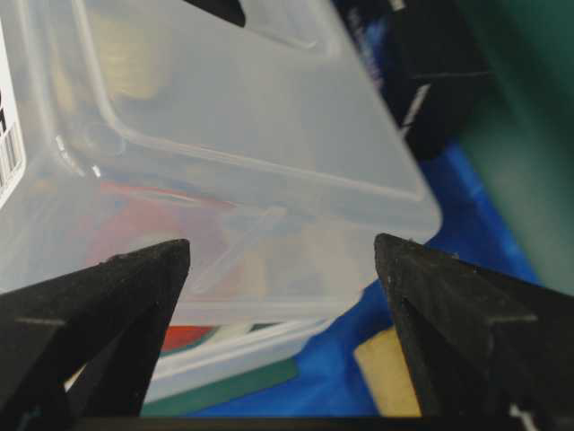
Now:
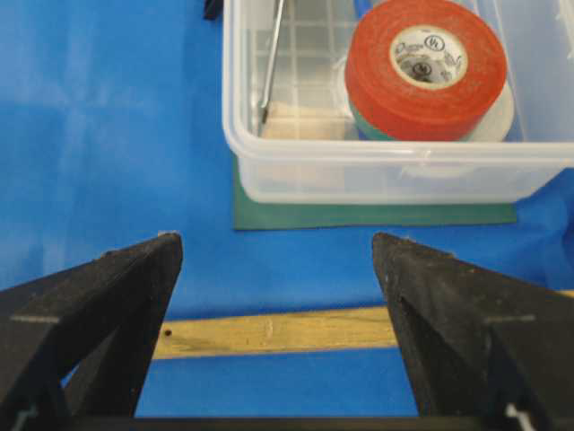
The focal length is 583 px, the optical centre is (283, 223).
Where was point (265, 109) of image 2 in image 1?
hidden
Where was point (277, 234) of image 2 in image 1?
out of view
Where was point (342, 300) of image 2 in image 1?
out of view
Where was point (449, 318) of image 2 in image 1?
on the gripper
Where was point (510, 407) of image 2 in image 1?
on the gripper
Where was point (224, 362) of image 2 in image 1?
out of view
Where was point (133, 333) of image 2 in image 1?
on the gripper
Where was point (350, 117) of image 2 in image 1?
hidden
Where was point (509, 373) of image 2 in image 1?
on the gripper
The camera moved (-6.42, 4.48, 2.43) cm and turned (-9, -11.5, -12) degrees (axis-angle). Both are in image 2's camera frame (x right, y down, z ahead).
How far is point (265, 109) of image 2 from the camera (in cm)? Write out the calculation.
Match in image 1: hidden, so can't triangulate
Depth ≈ 34.8 cm
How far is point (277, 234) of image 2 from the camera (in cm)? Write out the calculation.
Match in image 1: out of view, so can't triangulate
Depth ≈ 32.3 cm
